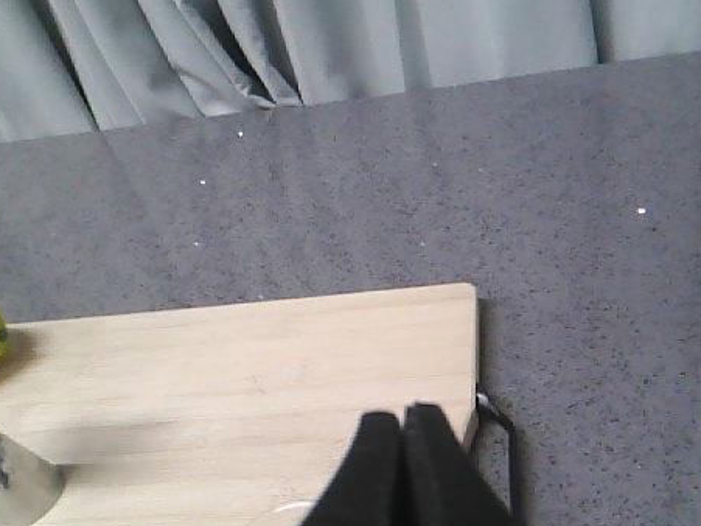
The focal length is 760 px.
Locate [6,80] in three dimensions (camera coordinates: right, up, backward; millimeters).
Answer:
(-357, 191, -830)

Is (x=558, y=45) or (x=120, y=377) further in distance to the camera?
(x=558, y=45)

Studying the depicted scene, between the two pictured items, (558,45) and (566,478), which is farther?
(558,45)

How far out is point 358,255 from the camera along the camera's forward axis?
556mm

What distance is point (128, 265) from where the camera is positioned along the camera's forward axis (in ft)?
2.02

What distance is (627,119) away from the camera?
0.62 metres

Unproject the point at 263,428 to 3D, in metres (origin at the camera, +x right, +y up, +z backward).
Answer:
(-0.047, -0.090, -0.419)

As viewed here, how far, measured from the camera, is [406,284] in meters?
0.52

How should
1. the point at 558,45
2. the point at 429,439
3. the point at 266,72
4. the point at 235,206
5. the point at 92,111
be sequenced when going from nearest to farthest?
1. the point at 429,439
2. the point at 235,206
3. the point at 558,45
4. the point at 266,72
5. the point at 92,111

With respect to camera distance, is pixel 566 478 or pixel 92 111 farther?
pixel 92 111

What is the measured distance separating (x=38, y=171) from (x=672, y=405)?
0.65 meters

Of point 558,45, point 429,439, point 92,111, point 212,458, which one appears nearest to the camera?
point 429,439

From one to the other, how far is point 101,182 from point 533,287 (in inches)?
17.61

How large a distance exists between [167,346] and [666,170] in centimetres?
37.4

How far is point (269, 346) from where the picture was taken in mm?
471

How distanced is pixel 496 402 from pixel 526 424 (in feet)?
0.07

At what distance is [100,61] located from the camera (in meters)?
0.80

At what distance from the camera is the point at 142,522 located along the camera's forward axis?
15.31 inches

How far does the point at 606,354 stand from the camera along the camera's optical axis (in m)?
0.42

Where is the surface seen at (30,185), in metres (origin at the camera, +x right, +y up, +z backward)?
(-0.310, 0.075, -0.772)

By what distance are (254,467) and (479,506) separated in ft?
1.08

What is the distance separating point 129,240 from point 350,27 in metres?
0.30

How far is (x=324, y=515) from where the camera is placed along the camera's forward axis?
8.4 cm
